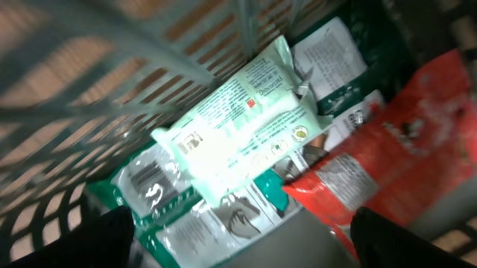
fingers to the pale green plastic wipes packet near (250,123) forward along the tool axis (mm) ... 104
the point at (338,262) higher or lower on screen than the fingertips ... lower
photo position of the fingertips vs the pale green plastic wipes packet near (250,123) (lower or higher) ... lower
